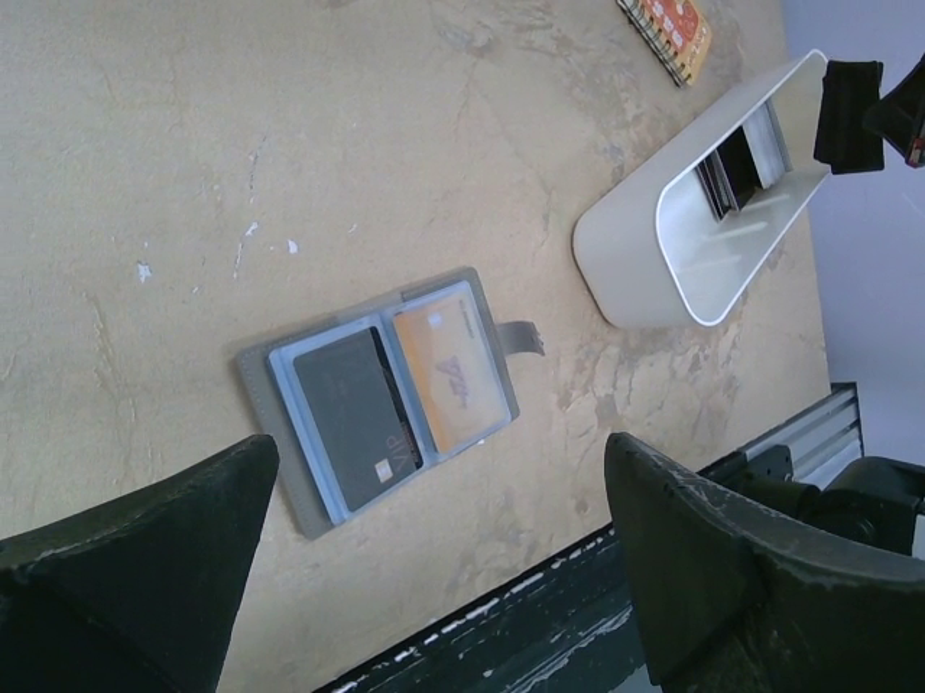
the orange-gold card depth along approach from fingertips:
13.5 centimetres
